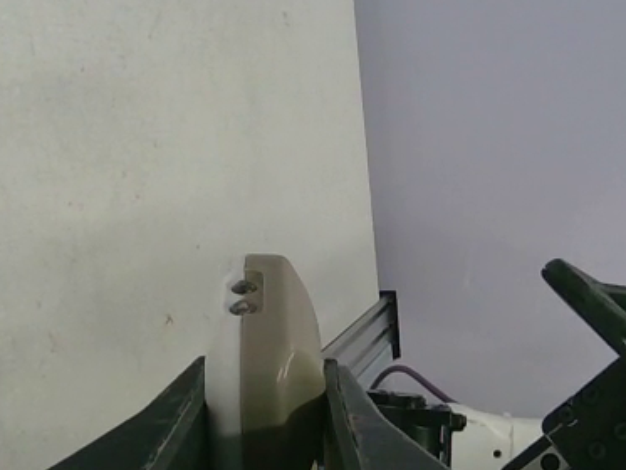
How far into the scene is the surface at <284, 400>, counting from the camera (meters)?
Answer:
Roughly 0.110 meters from the viewpoint.
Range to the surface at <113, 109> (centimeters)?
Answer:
Approximately 39.9 centimeters.
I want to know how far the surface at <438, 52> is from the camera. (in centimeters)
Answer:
The surface at <438, 52> sits about 77.8 centimeters away.
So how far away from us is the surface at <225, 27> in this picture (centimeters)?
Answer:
52.0 centimeters.
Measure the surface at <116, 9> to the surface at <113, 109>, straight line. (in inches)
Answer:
My estimate is 2.4 inches.
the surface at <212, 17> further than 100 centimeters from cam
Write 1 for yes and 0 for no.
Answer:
0
